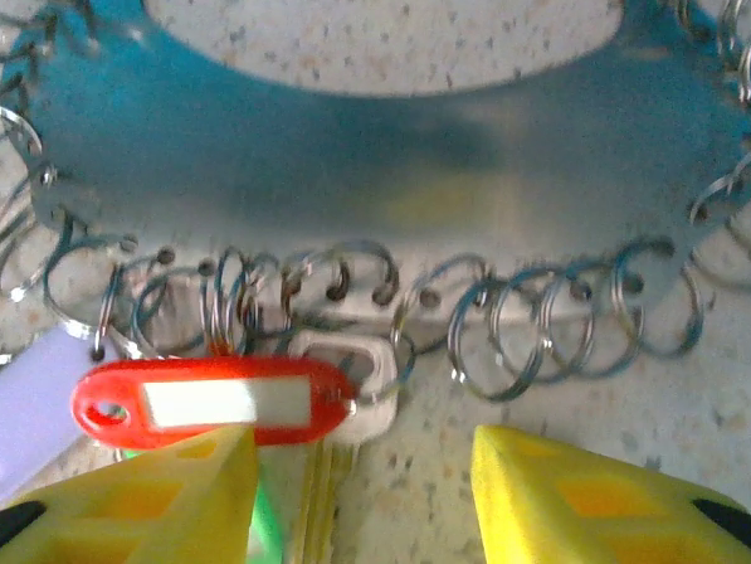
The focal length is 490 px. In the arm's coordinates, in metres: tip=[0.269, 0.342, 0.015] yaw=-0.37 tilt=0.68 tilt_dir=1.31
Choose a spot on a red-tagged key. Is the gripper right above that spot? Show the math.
Red-tagged key: pixel (216, 403)
Where the gripper would land: (365, 446)
Gap right in the picture ≈ -0.026 m
Gap up in the picture ≈ 0.008 m
Picture right, in the arm's axes = (cos(yaw), sin(yaw)) = (cos(-0.37), sin(-0.37)) = (0.932, -0.362)
Picture up, in the arm's axes = (-sin(yaw), cos(yaw)) = (0.362, 0.932)
Move = gap right × picture right + gap up × picture up = -0.026 × (0.932, -0.362) + 0.008 × (0.362, 0.932) = (-0.021, 0.017) m
Goal = tip + move = (0.269, 0.342) + (-0.021, 0.017) = (0.248, 0.359) m
Distance to move = √((-0.021)² + 0.017²) = 0.027 m
Lined up (within 0.02 m)? 0.027 ≥ 0.02, so no
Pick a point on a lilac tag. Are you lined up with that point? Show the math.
Lilac tag: pixel (15, 419)
Where the gripper would land: (365, 446)
Gap right in the picture ≈ -0.076 m
Gap up in the picture ≈ 0.004 m
Picture right, in the arm's axes = (cos(yaw), sin(yaw)) = (cos(-0.37), sin(-0.37)) = (0.932, -0.362)
Picture up, in the arm's axes = (-sin(yaw), cos(yaw)) = (0.362, 0.932)
Move = gap right × picture right + gap up × picture up = -0.076 × (0.932, -0.362) + 0.004 × (0.362, 0.932) = (-0.069, 0.031) m
Goal = tip + move = (0.269, 0.342) + (-0.069, 0.031) = (0.200, 0.373) m
Distance to move = √((-0.069)² + 0.031²) = 0.076 m
Lined up (within 0.02 m)? 0.076 ≥ 0.02, so no
